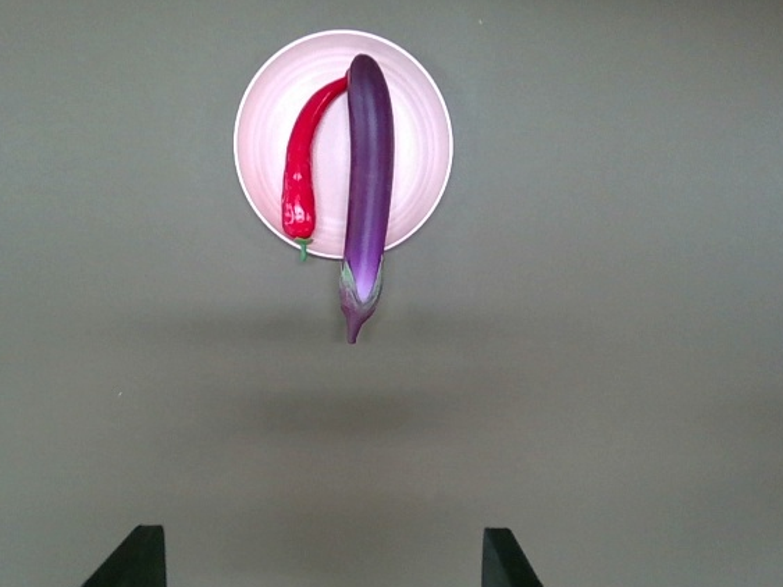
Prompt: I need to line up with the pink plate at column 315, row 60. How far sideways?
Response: left 3.1 centimetres

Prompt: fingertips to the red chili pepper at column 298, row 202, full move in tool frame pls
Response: left 4.6 centimetres, up 15.2 centimetres and forward 33.6 centimetres

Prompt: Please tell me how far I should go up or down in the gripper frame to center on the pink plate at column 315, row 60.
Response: up 27.9 centimetres

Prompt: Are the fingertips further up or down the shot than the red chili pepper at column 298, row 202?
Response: down

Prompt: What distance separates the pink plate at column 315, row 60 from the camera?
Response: about 48.2 centimetres

